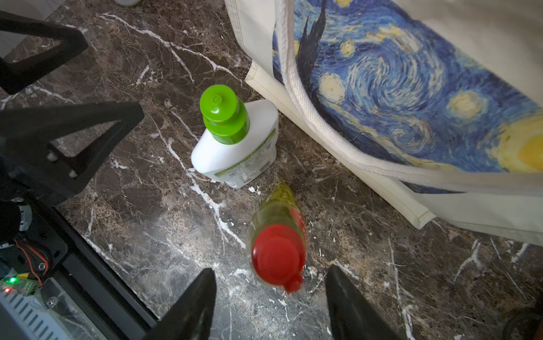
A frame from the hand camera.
To point straight at the marble, the robot's hand shifts in its camera picture down.
To point straight at the white bottle, the robot's hand shifts in its camera picture up.
Only counting the approach direction, the white bottle is forward of the fingertip plane by 3.2 in.
The marble lies ahead of the gripper tips, along the gripper axis, by 4.7 in.
Relative to the end effector, the white bottle falls on the left.
